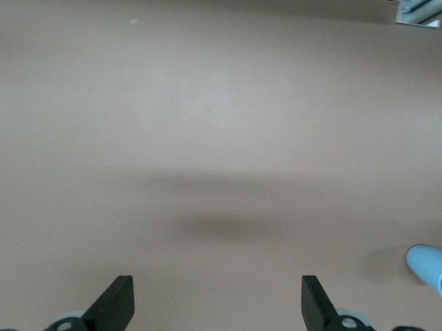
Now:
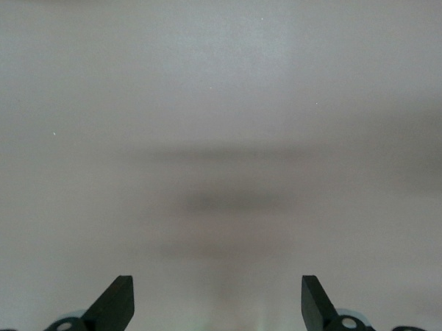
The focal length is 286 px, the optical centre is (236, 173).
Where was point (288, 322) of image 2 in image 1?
out of view
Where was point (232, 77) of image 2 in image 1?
[121, 161]
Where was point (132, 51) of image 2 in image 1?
[18, 129]
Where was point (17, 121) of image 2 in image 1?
out of view
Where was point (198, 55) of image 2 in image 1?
[87, 138]
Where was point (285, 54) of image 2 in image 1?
[174, 144]
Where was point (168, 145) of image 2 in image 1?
[52, 223]
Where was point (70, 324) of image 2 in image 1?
on the gripper
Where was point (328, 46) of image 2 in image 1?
[215, 139]
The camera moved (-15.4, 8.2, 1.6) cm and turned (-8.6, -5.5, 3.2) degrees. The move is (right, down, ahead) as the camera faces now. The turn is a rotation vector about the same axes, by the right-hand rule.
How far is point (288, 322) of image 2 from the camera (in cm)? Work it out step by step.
Same point in image 1: out of view, so can't triangulate
Depth ≈ 67.8 cm
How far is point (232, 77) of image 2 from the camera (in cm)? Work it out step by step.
Same point in image 1: (121, 161)
Lens distortion: small
Corrected for the turn = (121, 161) rotated by (8.6, 5.5, -3.2) degrees = (149, 124)
Shift in x = 149 - 232 = -83 px
Pixels from centre = 149 - 236 = -87 px
Depth = (focal length * move right - pixels from centre * move ahead) / shift = (286 * (-15.4) - (-87) * 1.6) / (-83) = (-4404.4 - (-139.2)) / (-83) = -4265.2 / (-83) = 51.4 cm
